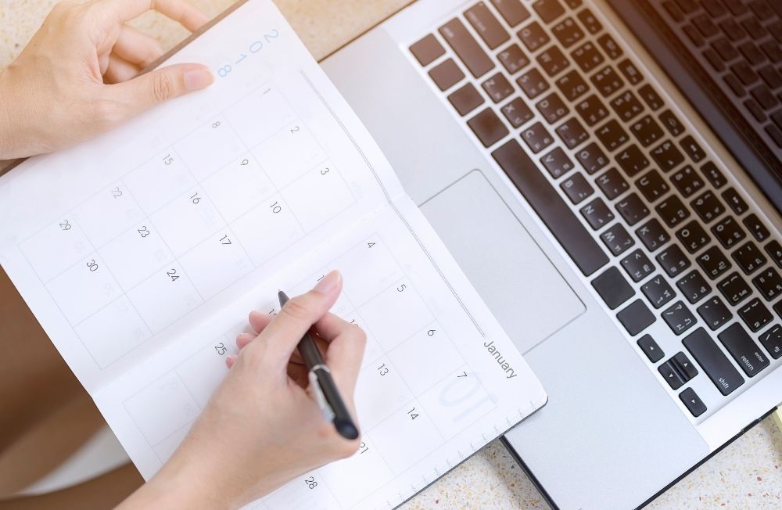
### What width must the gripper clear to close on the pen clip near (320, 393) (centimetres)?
About 0.4 cm, judging by the image.

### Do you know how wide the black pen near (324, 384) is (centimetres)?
Somewhere near 1.2 cm.

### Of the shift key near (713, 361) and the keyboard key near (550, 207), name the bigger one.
my pick is the keyboard key

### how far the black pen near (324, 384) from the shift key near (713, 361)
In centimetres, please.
About 26.0 cm, straight-line.

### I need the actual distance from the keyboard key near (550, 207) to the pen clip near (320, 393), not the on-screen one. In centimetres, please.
About 21.3 cm.

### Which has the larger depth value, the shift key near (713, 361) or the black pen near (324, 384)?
That's the shift key.

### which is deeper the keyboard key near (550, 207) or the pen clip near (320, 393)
I'd go with the keyboard key.

